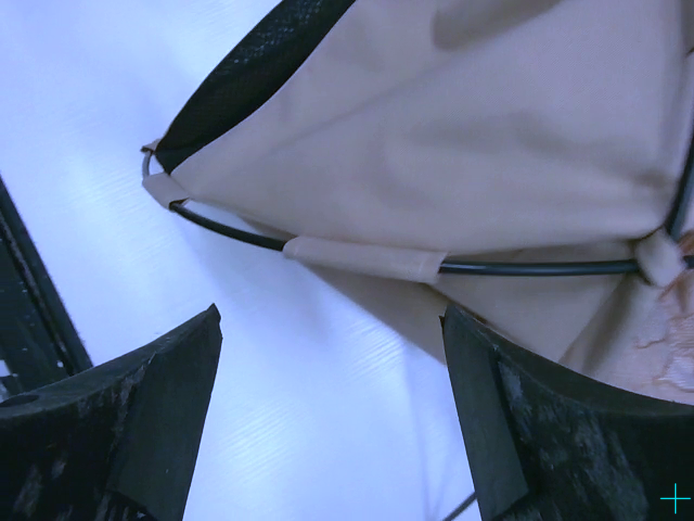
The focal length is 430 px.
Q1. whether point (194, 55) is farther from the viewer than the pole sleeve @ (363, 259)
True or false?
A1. true

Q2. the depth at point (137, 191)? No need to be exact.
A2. approximately 43 centimetres

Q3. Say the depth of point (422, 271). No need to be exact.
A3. approximately 19 centimetres

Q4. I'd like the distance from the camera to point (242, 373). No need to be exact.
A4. approximately 43 centimetres

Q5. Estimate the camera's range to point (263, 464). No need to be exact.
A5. approximately 43 centimetres

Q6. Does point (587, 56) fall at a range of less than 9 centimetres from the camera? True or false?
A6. false

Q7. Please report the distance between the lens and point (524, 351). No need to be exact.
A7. approximately 10 centimetres

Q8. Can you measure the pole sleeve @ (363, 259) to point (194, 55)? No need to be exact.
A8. approximately 37 centimetres

